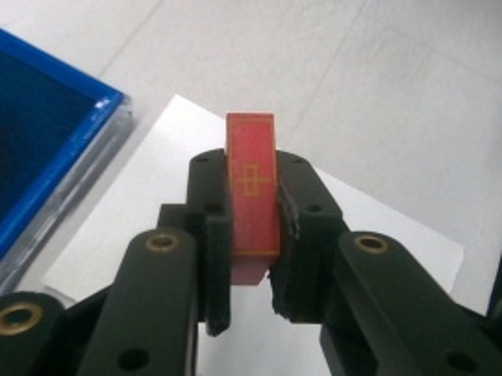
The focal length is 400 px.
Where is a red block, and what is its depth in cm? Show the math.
Position in the image: (252, 195)
Endpoints: (249, 113), (257, 285)
Span in the image = sqrt((257 - 249)^2 + (285 - 113)^2) = 172 px
Actual span ≈ 4.6 cm
Distance = focal length * actual span / span in the image = 400 * 4.6 / 172 = 10.7 cm
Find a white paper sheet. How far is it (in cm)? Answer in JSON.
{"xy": [149, 175], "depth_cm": 17.2}
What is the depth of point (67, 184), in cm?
15.4
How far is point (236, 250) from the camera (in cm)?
9.7
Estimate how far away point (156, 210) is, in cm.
16.7
